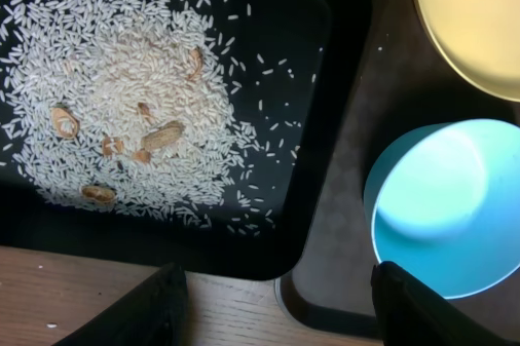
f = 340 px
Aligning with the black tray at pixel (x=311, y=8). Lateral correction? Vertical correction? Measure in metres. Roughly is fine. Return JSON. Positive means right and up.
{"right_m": 0.02, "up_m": 0.07}
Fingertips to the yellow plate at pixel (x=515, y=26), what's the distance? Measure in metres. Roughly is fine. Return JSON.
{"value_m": 0.24}
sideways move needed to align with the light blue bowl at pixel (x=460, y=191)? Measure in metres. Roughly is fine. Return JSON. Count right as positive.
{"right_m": 0.14}
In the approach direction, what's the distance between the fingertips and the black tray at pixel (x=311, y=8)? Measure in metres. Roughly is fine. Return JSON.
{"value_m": 0.15}
